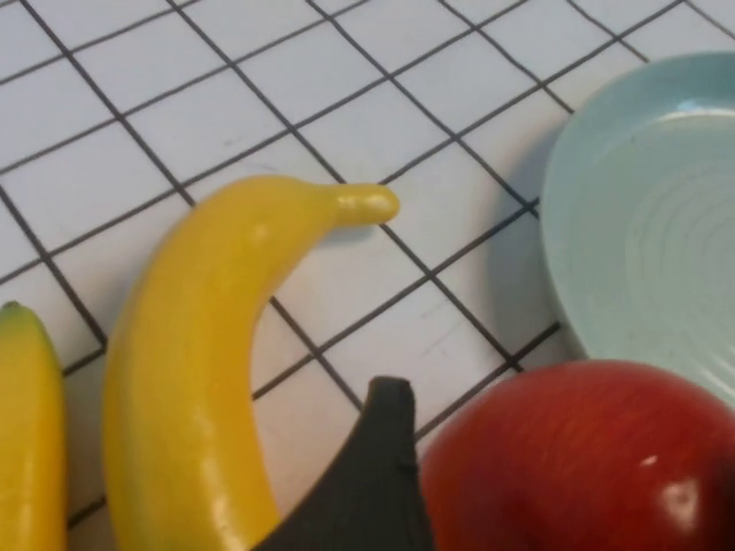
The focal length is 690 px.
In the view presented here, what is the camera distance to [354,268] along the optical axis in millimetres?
227

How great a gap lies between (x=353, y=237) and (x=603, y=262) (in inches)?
3.24

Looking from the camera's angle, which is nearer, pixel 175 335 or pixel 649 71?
pixel 175 335

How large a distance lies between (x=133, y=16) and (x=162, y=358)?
0.171 m

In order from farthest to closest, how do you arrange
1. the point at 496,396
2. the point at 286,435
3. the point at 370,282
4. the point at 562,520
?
1. the point at 370,282
2. the point at 286,435
3. the point at 496,396
4. the point at 562,520

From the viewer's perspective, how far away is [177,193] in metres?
0.238

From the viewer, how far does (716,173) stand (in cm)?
24.9

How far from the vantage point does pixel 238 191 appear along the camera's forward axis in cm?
20.0

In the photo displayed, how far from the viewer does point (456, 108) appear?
26.6 centimetres

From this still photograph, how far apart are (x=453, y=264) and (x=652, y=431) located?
0.350ft

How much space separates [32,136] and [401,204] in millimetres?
131

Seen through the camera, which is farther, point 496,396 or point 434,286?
point 434,286

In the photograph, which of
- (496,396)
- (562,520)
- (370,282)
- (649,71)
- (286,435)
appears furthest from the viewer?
(649,71)

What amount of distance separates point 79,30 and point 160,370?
6.73 inches

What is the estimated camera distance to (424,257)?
232mm

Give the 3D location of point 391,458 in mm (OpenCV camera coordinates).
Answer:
(4, 22, 89)

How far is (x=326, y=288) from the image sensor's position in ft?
0.731

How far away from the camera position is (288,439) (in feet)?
0.651

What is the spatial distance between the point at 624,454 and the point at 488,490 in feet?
0.086

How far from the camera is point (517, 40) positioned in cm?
28.7

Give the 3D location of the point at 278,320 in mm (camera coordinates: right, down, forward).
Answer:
(-26, 11, 216)

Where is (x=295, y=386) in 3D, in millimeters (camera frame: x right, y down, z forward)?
(-20, 30, 206)
